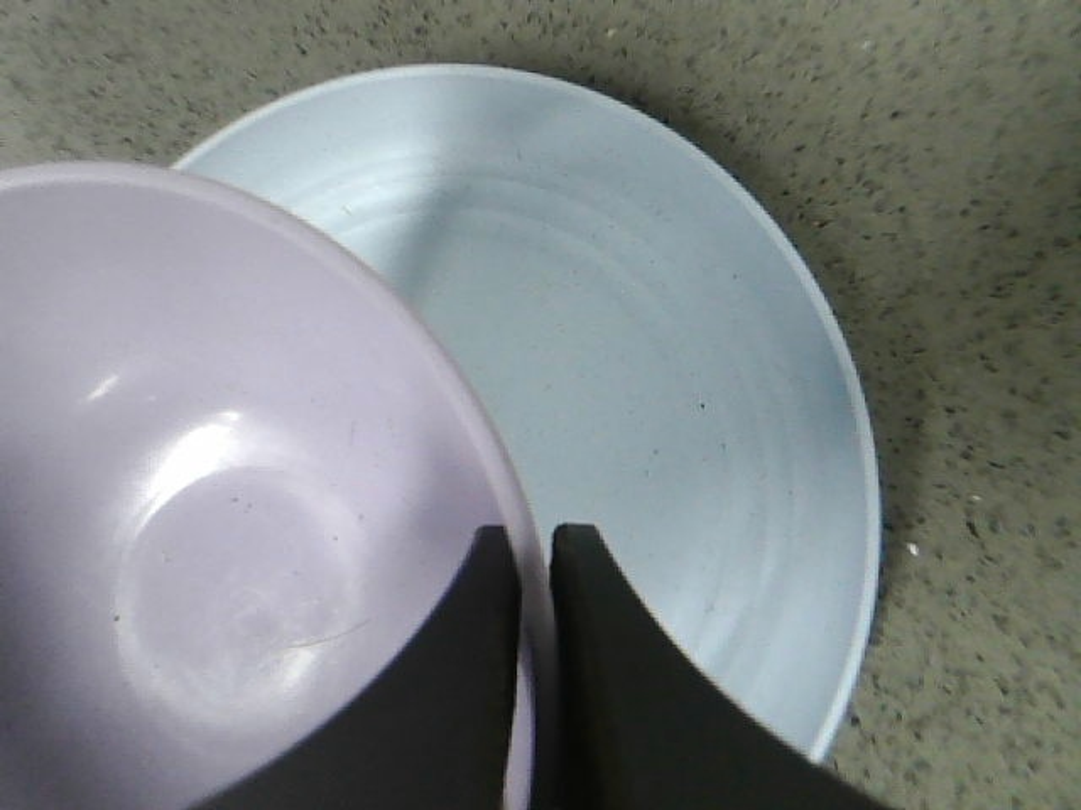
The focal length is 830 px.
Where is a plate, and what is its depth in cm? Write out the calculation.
Position in the image: (647, 341)
Endpoints: (358, 74), (874, 594)
Size in pixels = sqrt((874 - 358)^2 + (594 - 74)^2) = 733 px
True size ≈ 18.1 cm
Distance = focal length * true size / size in pixels = 830 * 18.1 / 733 = 20.5 cm
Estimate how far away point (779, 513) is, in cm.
20.2
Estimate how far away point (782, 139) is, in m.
0.229
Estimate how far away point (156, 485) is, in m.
0.160
